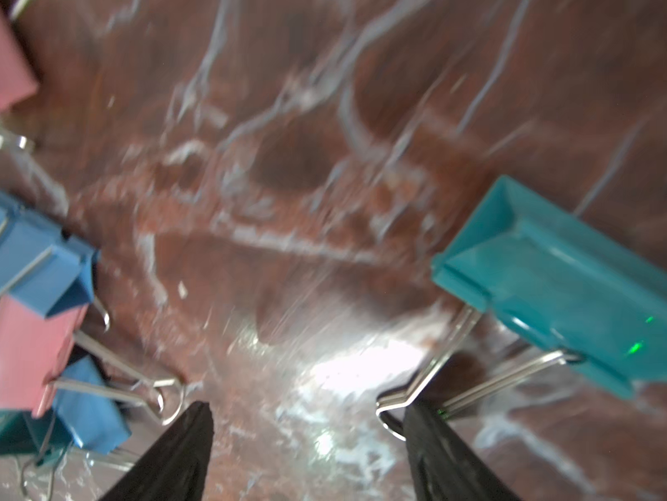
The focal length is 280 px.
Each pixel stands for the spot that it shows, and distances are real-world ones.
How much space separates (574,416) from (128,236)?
0.503 ft

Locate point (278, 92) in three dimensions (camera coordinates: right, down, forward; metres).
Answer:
(-0.014, -0.037, 0.071)

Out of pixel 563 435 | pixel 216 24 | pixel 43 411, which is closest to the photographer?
pixel 216 24

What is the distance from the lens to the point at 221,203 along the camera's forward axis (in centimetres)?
8.6

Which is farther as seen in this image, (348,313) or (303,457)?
(303,457)

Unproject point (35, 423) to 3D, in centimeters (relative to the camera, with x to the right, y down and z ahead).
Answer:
(-13.8, 7.5, 11.6)

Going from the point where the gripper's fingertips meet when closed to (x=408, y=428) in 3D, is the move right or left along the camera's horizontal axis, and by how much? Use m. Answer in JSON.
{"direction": "right", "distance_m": 0.033}

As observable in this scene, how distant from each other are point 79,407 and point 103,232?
90 millimetres

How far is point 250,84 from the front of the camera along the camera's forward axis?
0.071 meters

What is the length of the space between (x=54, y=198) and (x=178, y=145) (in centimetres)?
6.7

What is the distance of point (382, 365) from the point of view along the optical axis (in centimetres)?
9.4

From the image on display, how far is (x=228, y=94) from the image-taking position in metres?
0.073

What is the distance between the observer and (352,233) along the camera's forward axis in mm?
80

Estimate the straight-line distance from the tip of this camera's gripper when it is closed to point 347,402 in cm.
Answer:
1.6

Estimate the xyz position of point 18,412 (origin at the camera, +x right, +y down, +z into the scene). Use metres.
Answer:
(-0.147, 0.071, 0.117)

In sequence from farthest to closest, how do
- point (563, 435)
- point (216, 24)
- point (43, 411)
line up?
1. point (43, 411)
2. point (563, 435)
3. point (216, 24)

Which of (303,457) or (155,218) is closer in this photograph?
(155,218)

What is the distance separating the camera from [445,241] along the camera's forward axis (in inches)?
2.98

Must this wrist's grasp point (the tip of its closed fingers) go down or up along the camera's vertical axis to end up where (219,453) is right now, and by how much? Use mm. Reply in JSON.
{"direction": "down", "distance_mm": 45}

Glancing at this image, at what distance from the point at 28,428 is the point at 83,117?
13.4cm

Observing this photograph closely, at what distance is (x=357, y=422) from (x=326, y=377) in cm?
2.1

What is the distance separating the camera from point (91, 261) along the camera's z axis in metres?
0.104

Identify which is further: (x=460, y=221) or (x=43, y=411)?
(x=43, y=411)

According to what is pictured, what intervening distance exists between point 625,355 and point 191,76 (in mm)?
124

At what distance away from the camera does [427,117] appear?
0.218 feet

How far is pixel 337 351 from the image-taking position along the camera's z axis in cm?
9.6

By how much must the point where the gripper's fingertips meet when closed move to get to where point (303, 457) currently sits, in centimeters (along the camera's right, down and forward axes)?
(-0.5, 3.3, 2.7)
